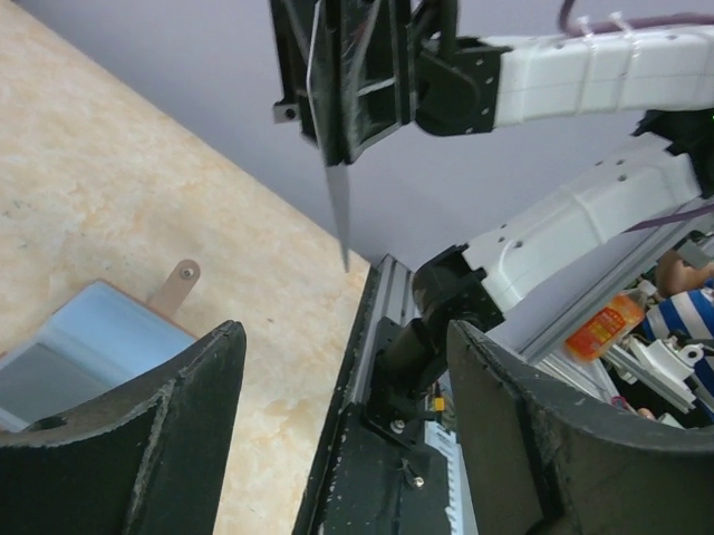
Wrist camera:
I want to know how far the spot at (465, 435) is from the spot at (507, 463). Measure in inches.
1.2 inches

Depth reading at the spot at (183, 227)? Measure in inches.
19.6 inches

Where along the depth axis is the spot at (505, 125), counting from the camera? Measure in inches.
14.1 inches

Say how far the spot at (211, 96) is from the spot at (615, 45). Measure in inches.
23.2 inches

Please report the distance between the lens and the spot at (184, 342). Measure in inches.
14.3 inches

